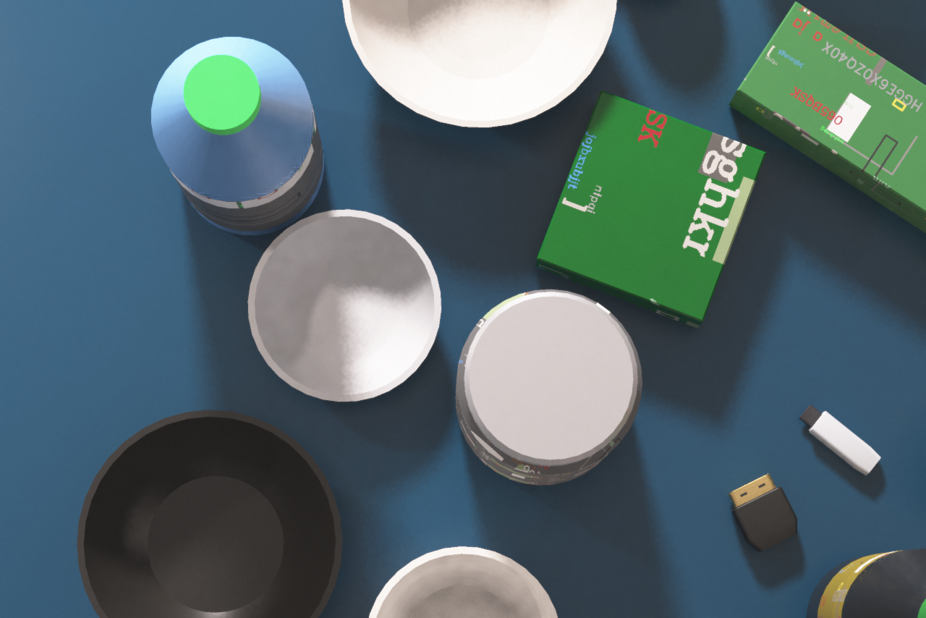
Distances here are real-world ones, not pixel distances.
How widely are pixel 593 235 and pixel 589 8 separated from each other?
10.4cm

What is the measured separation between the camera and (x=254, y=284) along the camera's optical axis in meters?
1.282

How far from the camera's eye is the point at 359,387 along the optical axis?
128.5cm

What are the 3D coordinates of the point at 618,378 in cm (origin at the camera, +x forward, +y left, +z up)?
(117.7, -6.3, -2.9)

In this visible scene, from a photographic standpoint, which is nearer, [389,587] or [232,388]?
[389,587]

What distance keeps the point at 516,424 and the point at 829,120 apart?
0.218 metres

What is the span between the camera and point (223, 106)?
1132 millimetres

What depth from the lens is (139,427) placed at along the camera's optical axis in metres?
1.299

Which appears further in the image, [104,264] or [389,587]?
[104,264]

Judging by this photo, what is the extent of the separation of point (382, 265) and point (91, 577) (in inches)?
7.53

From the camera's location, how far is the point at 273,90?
1164mm

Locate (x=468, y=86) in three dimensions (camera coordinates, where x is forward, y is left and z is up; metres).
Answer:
(1.309, -0.002, 0.101)

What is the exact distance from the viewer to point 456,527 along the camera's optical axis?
1.295 m

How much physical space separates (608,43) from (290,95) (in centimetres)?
20.2

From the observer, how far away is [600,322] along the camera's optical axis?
1179 mm

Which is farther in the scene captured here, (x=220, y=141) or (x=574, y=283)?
(x=574, y=283)

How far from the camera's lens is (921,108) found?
50.31 inches

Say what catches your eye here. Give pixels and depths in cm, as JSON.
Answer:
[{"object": "bowl", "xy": [210, 524], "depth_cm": 129.1}, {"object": "jar", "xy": [547, 386], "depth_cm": 117.6}]
